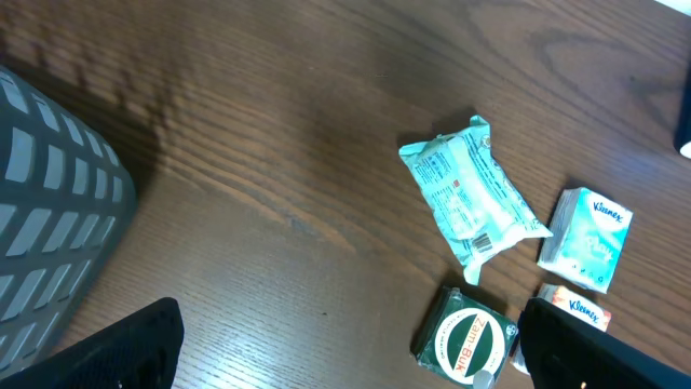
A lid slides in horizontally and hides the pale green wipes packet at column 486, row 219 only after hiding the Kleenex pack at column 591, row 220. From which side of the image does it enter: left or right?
right
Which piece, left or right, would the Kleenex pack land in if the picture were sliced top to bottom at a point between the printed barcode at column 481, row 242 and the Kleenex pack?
right
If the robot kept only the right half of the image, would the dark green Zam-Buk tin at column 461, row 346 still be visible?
yes
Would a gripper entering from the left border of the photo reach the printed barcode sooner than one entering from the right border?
no
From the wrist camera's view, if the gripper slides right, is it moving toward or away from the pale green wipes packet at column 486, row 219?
toward
